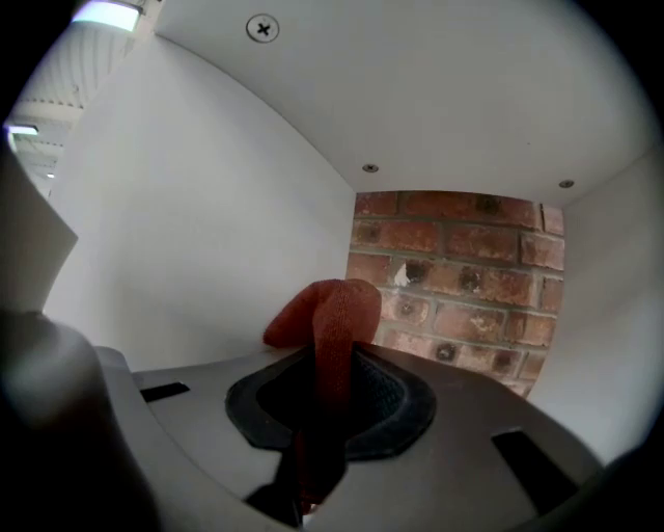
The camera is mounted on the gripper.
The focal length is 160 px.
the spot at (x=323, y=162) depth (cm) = 13
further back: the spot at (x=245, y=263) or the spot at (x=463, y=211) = spot at (x=463, y=211)
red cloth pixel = (x=330, y=312)
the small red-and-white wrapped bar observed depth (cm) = not in this picture
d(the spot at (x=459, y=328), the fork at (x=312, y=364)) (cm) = fork not found
